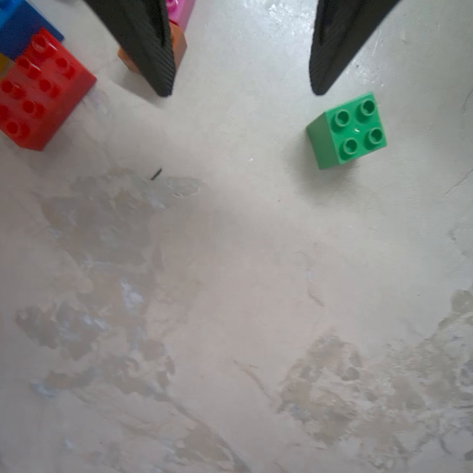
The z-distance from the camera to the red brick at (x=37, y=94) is 174mm.
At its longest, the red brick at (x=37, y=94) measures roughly 63mm.
